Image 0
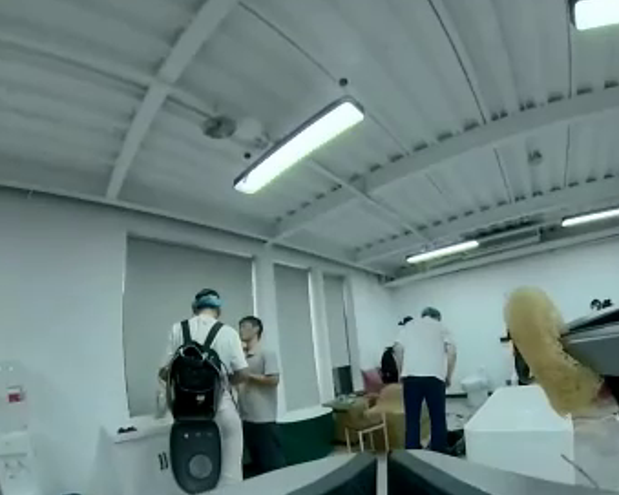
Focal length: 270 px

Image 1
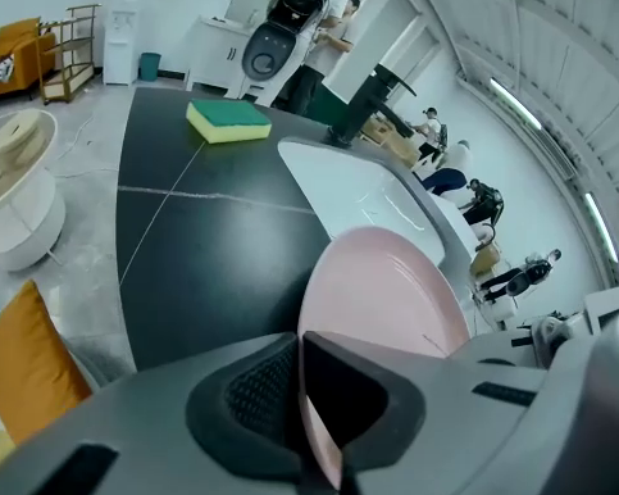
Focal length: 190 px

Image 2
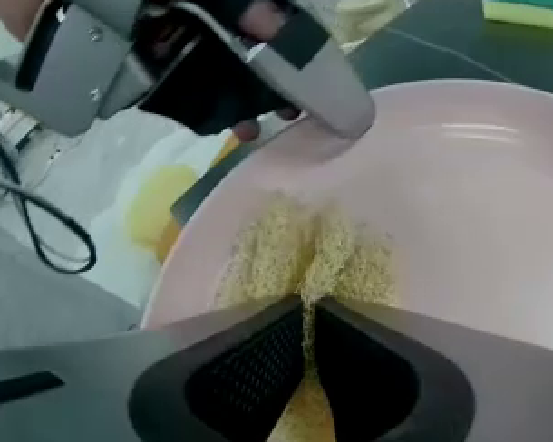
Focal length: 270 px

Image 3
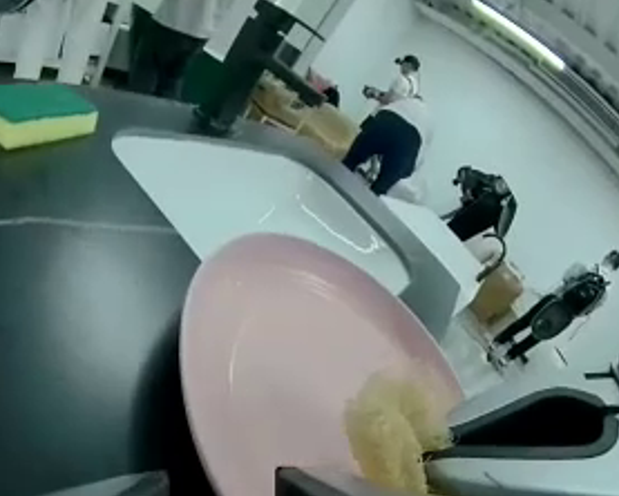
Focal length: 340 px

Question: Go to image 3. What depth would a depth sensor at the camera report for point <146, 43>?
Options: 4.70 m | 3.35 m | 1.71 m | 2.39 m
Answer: 1.71 m

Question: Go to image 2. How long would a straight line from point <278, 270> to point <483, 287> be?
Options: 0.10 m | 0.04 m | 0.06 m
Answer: 0.10 m

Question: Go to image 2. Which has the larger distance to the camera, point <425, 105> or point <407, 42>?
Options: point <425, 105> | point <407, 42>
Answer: point <407, 42>

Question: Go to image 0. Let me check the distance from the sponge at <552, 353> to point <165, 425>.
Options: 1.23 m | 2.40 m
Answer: 2.40 m

